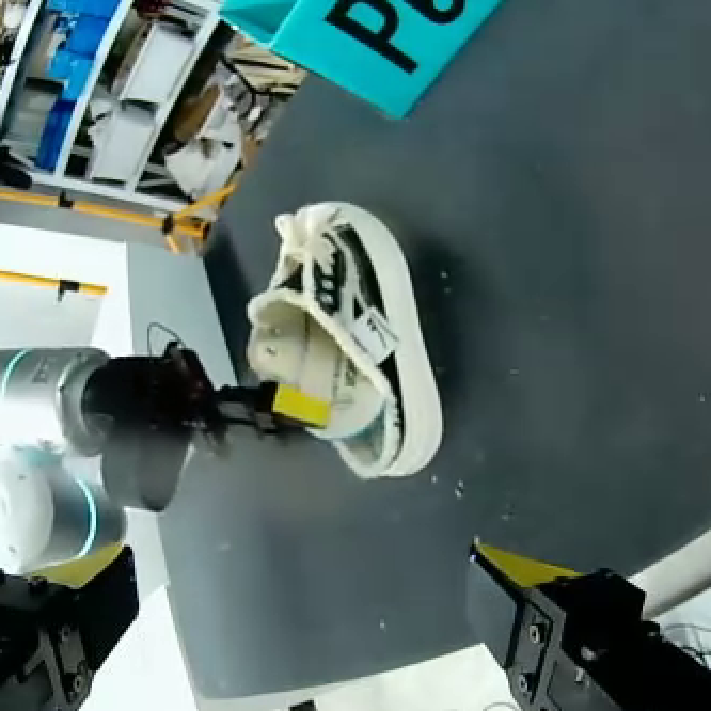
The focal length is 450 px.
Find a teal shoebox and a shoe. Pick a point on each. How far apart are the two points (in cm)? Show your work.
Teal shoebox: pixel (389, 16), depth ≈ 27.6 cm
Shoe: pixel (383, 432), depth ≈ 30.7 cm
Difference in the image plane ≈ 34.8 cm
Depth difference = 30.7 − 27.6 = 3.1 cm
Straight-line distance = √(difference in the image plane² + depth difference²) = √(34.8² + 3.1²) = 34.9 cm
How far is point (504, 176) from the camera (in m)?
0.285
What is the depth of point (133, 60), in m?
1.589
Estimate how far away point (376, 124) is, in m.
0.404
